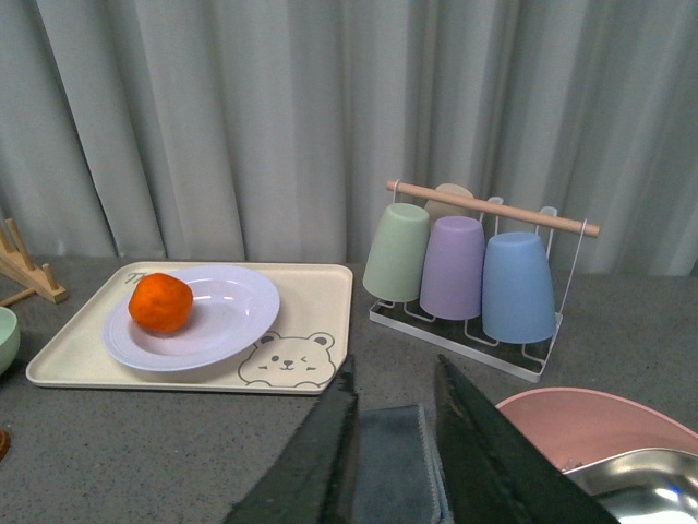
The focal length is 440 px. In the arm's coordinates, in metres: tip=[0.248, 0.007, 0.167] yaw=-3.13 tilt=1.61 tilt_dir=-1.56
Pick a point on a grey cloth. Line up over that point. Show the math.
Grey cloth: pixel (396, 464)
Where the gripper would land: below the picture
Offset right in the picture ≈ 0.027 m
Offset up in the picture ≈ 0.189 m
Picture right, in the arm's axes = (cos(yaw), sin(yaw)) = (cos(-3.13), sin(-3.13)) = (-1.000, -0.012)
Picture up, in the arm's axes = (-sin(yaw), cos(yaw)) = (0.012, -1.000)
Move = offset right * picture right + offset up * picture up = 0.027 * (-1.000, -0.012) + 0.189 * (0.012, -1.000) = (-0.025, -0.189) m
New position = tip + move = (0.248, 0.007) + (-0.025, -0.189) = (0.223, -0.182) m
Length of the move = sqrt((-0.025)^2 + (-0.189)^2) = 0.191 m
Lined up already (within 0.02 m)? 0.191 >= 0.02, so no
